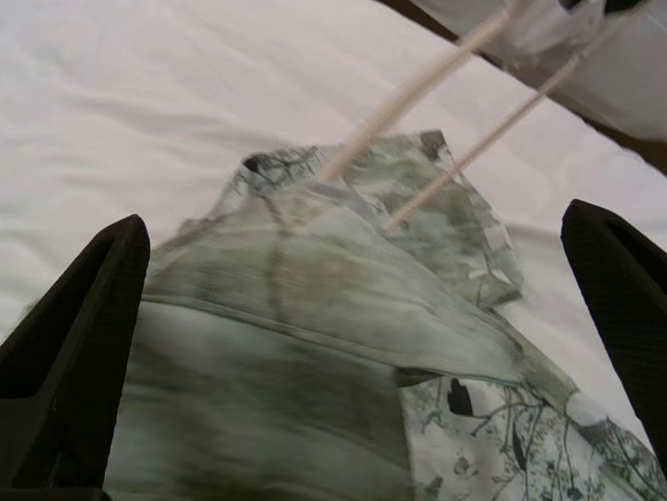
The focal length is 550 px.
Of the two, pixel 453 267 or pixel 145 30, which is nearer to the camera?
pixel 453 267

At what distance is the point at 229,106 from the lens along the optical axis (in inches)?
18.18

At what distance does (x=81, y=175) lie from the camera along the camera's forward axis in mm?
402

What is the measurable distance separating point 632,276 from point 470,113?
40.6 cm

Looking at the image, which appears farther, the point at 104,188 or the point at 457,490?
the point at 104,188

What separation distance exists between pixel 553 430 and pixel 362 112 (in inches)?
11.38

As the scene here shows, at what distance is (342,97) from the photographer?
1.599 feet

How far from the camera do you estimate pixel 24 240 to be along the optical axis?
1.193ft

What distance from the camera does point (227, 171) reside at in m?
0.420

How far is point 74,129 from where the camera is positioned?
42.8 centimetres

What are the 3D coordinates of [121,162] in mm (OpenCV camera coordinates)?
(-163, -67, 414)

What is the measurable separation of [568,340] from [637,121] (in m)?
0.770

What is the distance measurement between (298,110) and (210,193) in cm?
11.7

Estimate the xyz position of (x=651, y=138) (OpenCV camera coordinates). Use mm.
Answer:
(561, -198, 1002)

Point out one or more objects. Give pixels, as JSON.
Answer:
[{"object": "raised shirt fabric", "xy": [307, 293]}]

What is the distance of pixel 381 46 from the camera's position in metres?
0.540

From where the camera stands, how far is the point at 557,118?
512 mm

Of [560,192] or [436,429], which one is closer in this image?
[436,429]
